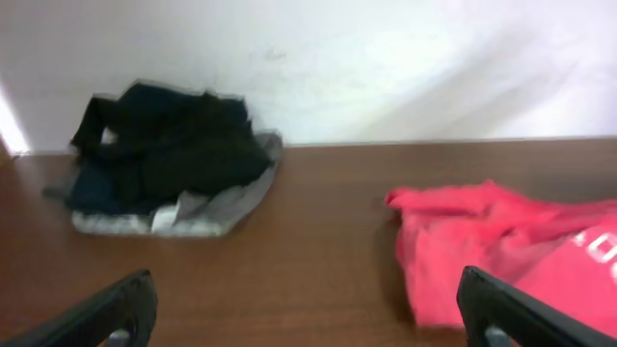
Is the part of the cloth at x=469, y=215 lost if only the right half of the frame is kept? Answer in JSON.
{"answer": "no"}
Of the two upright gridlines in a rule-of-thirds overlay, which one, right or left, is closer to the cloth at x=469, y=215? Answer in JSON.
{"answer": "right"}
